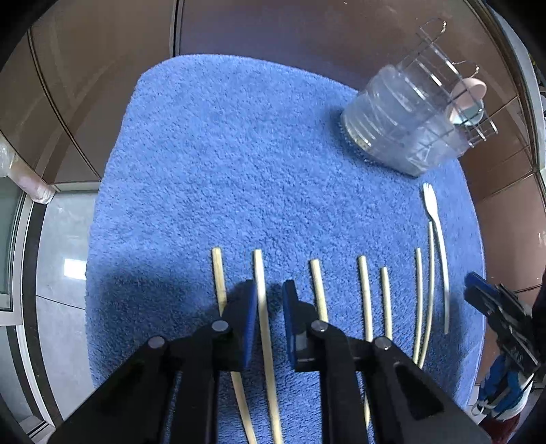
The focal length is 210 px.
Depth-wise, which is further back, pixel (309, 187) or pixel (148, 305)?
Pixel (309, 187) is farther.
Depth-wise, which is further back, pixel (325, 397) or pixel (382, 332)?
Pixel (382, 332) is farther.
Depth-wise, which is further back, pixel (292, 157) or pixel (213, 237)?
Pixel (292, 157) is farther.
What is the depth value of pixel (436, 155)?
Looks like 0.167 metres.
